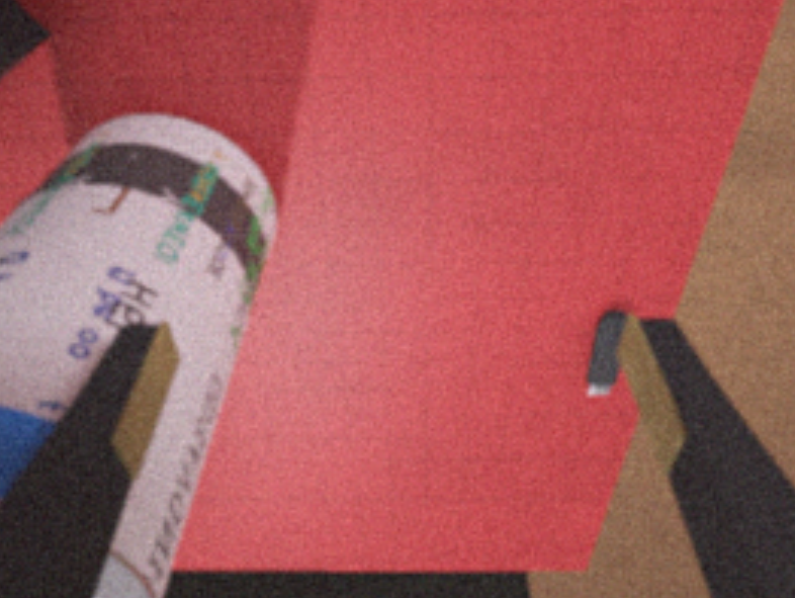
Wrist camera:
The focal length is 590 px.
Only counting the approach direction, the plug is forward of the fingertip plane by 8.2cm.
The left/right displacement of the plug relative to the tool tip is 7.8cm to the right.
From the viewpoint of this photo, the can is 9.5cm away.
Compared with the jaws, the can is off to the left.
